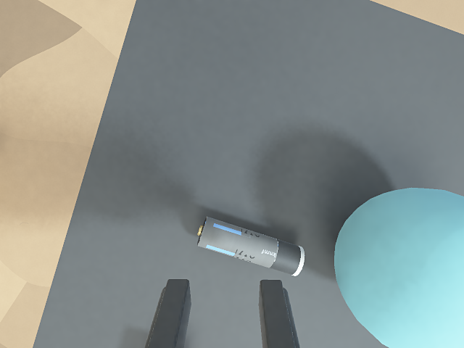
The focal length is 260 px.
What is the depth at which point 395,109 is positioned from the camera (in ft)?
0.465

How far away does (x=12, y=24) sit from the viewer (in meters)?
0.123

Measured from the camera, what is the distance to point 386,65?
141mm

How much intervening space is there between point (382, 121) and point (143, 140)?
4.96 inches

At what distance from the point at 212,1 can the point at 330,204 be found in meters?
0.121

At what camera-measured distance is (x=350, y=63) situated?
0.139m

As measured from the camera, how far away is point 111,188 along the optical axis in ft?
0.417

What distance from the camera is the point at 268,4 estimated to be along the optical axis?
0.444 ft

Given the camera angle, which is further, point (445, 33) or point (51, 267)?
point (445, 33)

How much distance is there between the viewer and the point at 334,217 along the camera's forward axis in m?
0.138

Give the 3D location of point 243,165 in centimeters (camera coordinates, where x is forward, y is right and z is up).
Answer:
(13.4, 0.6, 0.4)

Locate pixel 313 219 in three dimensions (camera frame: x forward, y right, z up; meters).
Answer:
(0.137, 0.043, -0.024)

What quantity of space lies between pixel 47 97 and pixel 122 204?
62mm

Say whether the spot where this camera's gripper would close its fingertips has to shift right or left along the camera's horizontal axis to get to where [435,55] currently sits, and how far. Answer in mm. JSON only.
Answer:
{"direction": "right", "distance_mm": 115}

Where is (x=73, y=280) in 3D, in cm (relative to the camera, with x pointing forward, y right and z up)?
(12.5, -7.6, -5.1)

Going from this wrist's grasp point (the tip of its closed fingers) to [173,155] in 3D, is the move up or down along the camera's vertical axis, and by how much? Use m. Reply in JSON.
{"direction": "up", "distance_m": 0.051}

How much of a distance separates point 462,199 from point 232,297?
106 mm

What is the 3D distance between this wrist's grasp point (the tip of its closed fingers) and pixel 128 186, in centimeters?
7.0

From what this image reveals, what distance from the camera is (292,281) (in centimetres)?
13.6

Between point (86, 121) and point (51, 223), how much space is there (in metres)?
0.052

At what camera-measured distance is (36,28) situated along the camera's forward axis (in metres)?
0.124

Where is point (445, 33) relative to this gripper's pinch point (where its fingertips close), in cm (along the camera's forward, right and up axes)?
(5.3, 12.1, 11.9)
